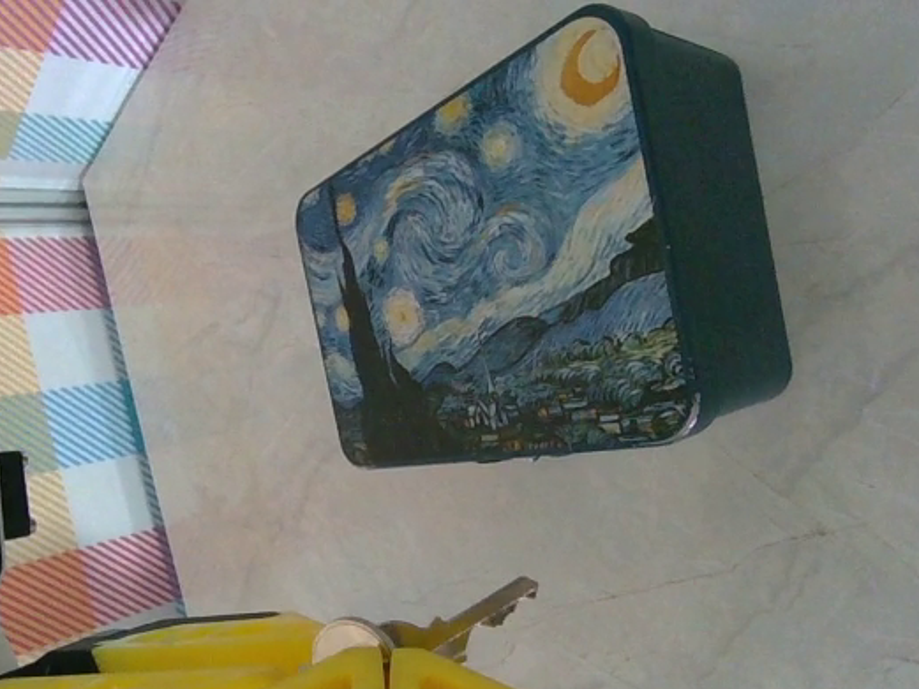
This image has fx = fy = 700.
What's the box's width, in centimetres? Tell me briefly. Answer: I'd estimate 12.8 cm.
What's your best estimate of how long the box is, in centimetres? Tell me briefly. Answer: It's 18.2 cm long.
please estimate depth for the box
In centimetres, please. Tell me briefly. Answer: That's 22.3 cm.
